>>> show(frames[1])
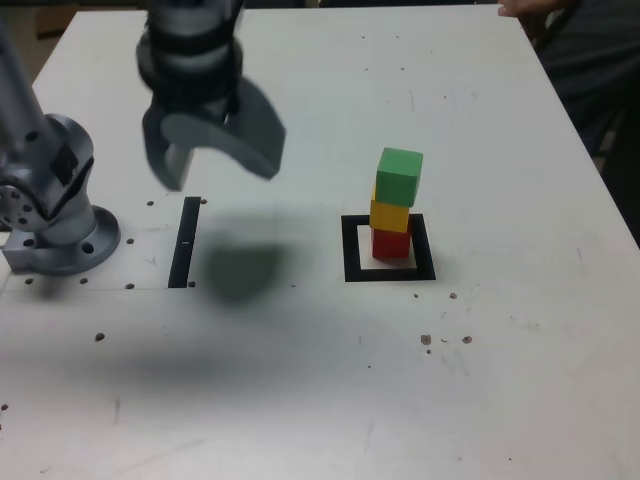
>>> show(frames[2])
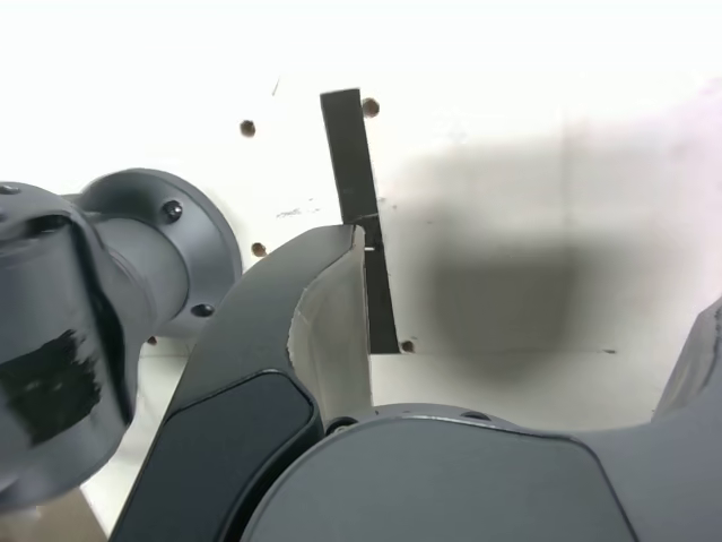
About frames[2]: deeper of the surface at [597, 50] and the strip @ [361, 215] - The strip @ [361, 215].
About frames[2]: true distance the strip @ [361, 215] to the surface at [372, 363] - 94 mm.
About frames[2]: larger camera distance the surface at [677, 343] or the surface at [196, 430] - The surface at [677, 343].
